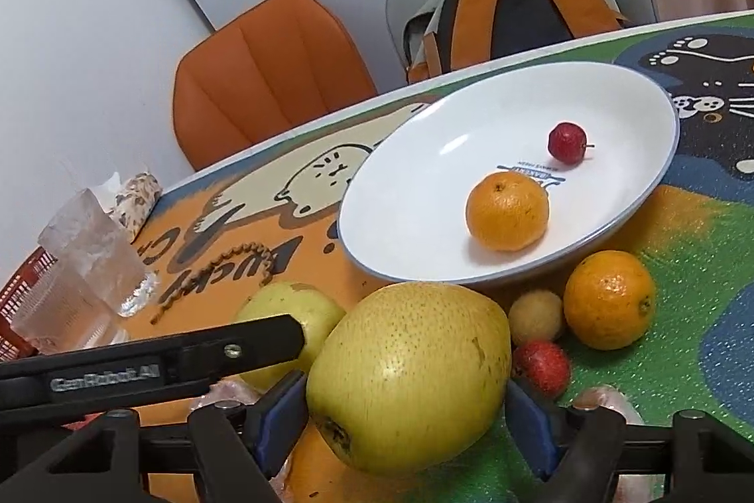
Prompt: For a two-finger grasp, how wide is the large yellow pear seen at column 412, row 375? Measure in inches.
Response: My estimate is 2.2 in.

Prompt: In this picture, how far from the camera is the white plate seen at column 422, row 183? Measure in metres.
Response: The camera is 0.330 m from the white plate seen at column 422, row 183.

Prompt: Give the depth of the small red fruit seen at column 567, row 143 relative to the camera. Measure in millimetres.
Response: About 273 mm from the camera.

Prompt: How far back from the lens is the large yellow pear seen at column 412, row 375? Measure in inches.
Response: About 4.9 in from the camera.

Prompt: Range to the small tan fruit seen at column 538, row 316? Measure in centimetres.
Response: 20.1 cm or so.

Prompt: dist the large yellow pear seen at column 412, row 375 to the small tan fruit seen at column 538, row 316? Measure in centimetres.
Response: About 9.4 cm.

